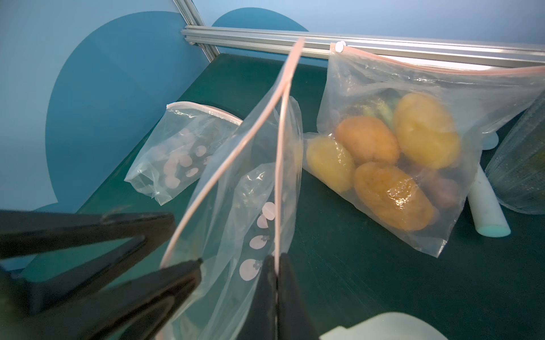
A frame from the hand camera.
how far forward must the claw go to be level with the white foam cylinder at (486, 206)
I need it in centimeters.
=> 11.0 centimeters
How far is the white foam cylinder at (486, 206) laterally from where the fingertips are in centimeters?
=> 24.0 centimeters to the right
